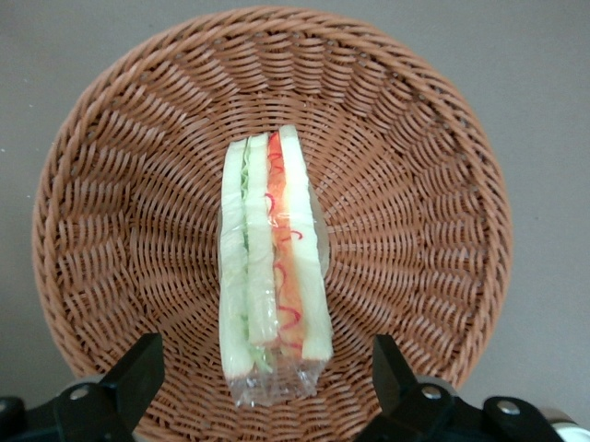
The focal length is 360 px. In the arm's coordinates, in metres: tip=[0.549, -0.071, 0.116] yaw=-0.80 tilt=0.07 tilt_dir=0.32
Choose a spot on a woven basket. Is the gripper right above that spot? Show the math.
Woven basket: pixel (407, 175)
Where the gripper would land: (271, 340)
Offset right in the image ≈ 0.095 m
Offset up in the image ≈ 0.078 m
Image right, in the arm's axes = (cos(yaw), sin(yaw)) = (cos(-0.80), sin(-0.80)) = (0.697, -0.717)
Image up, in the arm's axes = (-sin(yaw), cos(yaw)) = (0.717, 0.697)
Move = offset right × image right + offset up × image up = 0.095 × (0.697, -0.717) + 0.078 × (0.717, 0.697) = (0.122, -0.014) m
Goal = tip + move = (0.549, -0.071) + (0.122, -0.014) = (0.671, -0.085) m
Length of the move = √(0.122² + (-0.014)²) = 0.123 m
Lined up (within 0.02 m)? 0.123 ≥ 0.02, so no
